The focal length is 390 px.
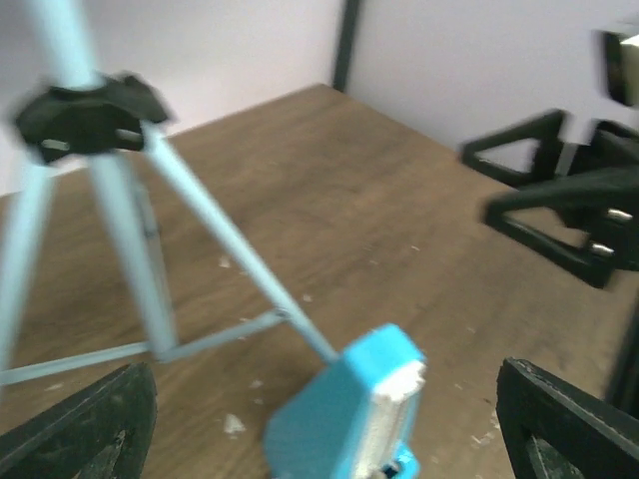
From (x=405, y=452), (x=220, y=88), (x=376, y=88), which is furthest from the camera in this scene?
(x=376, y=88)

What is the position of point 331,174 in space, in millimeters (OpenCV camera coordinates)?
(14, -113, 644)

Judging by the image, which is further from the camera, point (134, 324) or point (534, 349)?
point (534, 349)

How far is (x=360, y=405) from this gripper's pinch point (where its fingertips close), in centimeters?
11.2

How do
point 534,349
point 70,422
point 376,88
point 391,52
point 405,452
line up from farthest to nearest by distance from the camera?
point 376,88
point 391,52
point 534,349
point 405,452
point 70,422

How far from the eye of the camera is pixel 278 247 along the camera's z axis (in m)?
0.51

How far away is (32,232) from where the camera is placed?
0.627 feet

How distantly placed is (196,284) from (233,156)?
27.0 cm

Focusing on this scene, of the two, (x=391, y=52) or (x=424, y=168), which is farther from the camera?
(x=391, y=52)

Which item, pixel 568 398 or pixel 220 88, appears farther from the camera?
pixel 220 88

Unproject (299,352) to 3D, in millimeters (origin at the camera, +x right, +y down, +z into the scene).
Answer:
(-26, 115, 411)

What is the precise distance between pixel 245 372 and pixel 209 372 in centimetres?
3.5

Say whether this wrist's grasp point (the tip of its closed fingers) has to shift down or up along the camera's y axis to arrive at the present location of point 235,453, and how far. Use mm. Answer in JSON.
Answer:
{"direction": "down", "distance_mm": 148}

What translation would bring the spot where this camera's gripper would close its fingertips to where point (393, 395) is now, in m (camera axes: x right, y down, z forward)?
(0.034, 0.040, 0.096)

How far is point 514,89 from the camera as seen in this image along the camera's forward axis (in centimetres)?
67.6

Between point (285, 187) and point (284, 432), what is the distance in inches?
15.43

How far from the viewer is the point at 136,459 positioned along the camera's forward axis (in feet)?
0.28

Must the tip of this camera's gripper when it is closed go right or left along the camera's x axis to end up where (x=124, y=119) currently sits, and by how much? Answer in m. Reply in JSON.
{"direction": "left", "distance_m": 0.095}

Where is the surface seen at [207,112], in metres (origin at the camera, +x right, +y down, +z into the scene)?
(-0.207, -0.233, 0.694)

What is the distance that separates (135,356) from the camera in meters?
0.38

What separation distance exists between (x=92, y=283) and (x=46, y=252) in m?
0.08

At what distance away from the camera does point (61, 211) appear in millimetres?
510

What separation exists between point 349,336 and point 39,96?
34.7cm

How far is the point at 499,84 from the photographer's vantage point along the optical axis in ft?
2.26

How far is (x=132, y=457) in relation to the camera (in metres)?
0.08

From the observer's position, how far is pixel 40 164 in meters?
0.18

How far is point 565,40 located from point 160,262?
0.68 m
